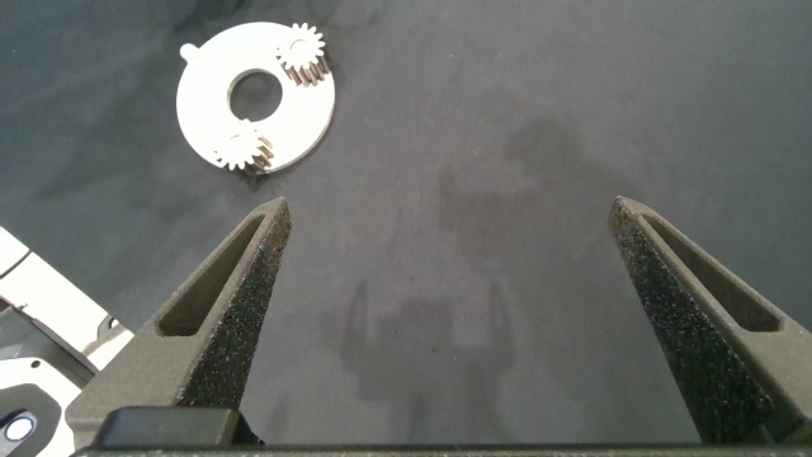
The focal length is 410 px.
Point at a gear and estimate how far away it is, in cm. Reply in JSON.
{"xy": [300, 55], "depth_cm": 33.8}
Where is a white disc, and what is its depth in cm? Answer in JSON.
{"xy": [237, 55], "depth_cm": 35.8}
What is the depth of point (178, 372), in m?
0.069
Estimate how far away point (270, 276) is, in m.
0.110
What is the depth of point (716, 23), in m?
0.357
